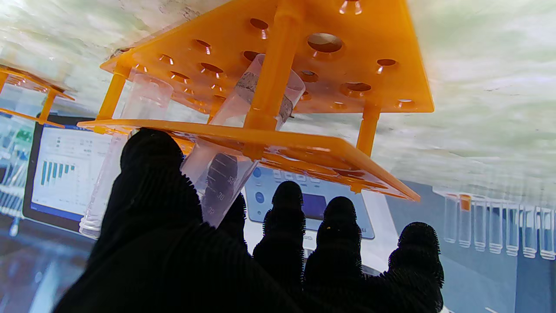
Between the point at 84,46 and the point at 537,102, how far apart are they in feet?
0.884

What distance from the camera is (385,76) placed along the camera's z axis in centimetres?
10.1

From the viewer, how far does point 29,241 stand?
729 millimetres

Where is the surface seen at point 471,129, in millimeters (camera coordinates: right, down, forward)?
(125, -17, 151)

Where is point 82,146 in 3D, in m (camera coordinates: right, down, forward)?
(-0.660, -0.031, 0.803)

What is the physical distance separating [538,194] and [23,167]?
1318mm

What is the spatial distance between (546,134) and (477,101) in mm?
61

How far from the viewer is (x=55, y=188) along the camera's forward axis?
0.770m

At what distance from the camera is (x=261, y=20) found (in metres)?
0.091

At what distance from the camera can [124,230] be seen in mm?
61

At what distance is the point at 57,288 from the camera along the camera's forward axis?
672 millimetres

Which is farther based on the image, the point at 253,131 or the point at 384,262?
the point at 384,262

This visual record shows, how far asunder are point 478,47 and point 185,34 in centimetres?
12.2

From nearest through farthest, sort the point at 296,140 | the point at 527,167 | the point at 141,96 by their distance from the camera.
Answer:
the point at 296,140
the point at 141,96
the point at 527,167

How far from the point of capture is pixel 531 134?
139 millimetres

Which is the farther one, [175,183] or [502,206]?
[502,206]

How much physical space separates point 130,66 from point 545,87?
0.730ft

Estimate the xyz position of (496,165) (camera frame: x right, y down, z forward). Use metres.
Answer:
(0.203, 0.009, 0.216)

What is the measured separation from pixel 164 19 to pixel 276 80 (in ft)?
0.271

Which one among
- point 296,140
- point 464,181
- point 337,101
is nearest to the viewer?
point 296,140

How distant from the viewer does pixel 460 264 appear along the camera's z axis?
56.6cm

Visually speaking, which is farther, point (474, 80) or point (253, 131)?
point (474, 80)

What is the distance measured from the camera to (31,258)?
2.337ft
